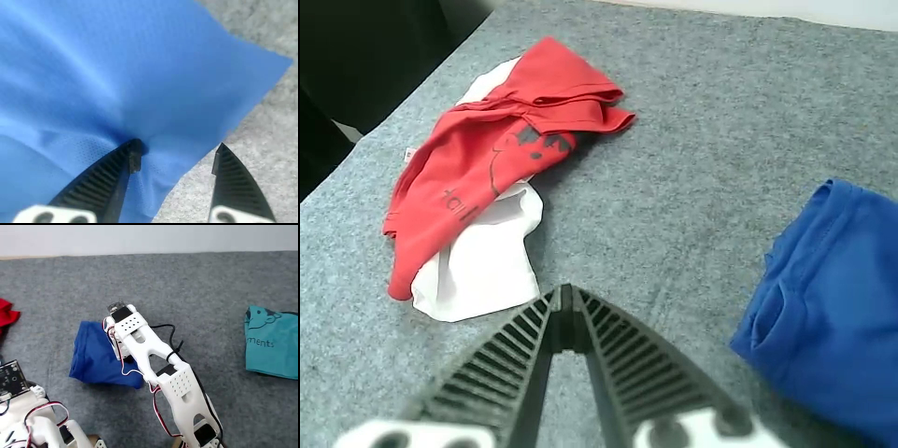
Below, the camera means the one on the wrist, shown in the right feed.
Query: the white shirt @ [487, 267] further from lens than the surface at [736, 144]
True or false?
Result: False.
Query: Please determine whether the surface at [743, 267] is closer to the camera than the crumpled red shirt @ [487, 158]. True or false?
Result: True.
Query: Tell me the distance between the white shirt @ [487, 267] and the surface at [452, 331].
Result: Roughly 0.055m.
Query: Find the distance between the crumpled red shirt @ [487, 158] and the surface at [743, 267].
Result: Roughly 0.228m.
Query: Give an estimate of the distance between the surface at [736, 144] and the surface at [799, 76].
Result: Roughly 0.107m.
Query: Please determine how far apart the surface at [658, 242] and the surface at [411, 276] are.
Result: Roughly 0.190m.
Query: Is the surface at [746, 120] nearer the camera than the surface at [452, 331], or is it the reverse?
Result: The surface at [452, 331].
Query: Would you say the surface at [799, 76] is behind the surface at [411, 276], depth-wise, from the camera's view? True or false?
Result: True.
